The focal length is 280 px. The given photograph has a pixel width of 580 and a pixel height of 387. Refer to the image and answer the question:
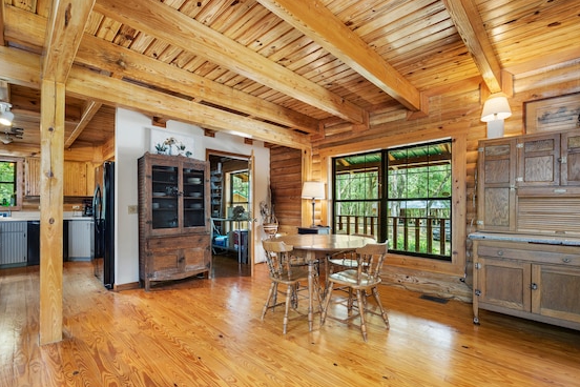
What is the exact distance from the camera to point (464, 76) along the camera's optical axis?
361 centimetres

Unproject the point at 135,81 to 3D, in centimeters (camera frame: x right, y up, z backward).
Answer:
(-189, 135, -342)

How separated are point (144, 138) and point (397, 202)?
403 centimetres

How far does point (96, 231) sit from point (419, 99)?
19.2 feet

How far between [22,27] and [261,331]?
3248 millimetres

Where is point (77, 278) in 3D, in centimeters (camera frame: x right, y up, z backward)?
(-349, -139, -446)

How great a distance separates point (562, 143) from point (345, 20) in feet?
7.98

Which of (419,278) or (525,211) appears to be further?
(419,278)

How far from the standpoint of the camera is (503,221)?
10.3 feet

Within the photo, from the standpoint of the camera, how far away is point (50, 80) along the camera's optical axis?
2441 millimetres

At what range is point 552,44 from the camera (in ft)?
9.75

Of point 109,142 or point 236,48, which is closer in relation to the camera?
point 236,48

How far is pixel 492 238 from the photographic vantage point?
9.35 ft

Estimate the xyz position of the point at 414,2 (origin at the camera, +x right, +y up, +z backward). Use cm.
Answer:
(97, 148, -229)

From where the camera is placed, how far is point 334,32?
2400mm

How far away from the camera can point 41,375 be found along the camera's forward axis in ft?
6.13

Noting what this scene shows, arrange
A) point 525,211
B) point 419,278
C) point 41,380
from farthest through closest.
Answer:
point 419,278 → point 525,211 → point 41,380

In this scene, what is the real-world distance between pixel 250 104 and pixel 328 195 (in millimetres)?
2161

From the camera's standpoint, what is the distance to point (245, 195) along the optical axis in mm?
7204

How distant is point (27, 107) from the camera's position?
4.01m

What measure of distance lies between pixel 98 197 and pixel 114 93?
7.11ft

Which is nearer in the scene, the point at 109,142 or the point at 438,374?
the point at 438,374

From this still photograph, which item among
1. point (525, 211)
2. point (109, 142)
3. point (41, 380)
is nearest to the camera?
point (41, 380)
